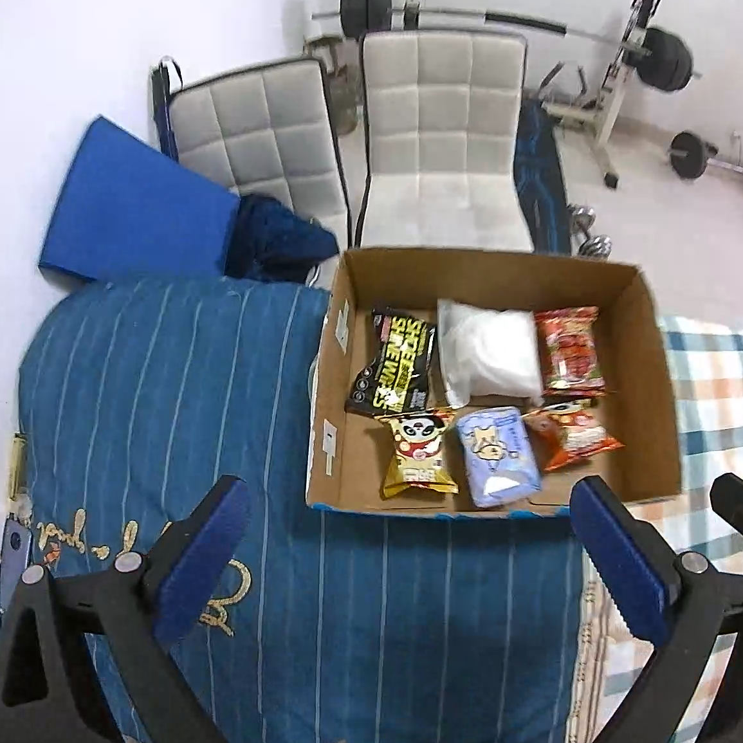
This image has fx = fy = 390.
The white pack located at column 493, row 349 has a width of 10 cm.
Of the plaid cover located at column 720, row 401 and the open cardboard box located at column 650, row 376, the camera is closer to the open cardboard box.
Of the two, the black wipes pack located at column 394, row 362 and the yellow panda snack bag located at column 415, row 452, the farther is the black wipes pack.
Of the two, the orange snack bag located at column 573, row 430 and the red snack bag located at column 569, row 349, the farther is the red snack bag.
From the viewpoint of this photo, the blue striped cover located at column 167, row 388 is 42 cm away.
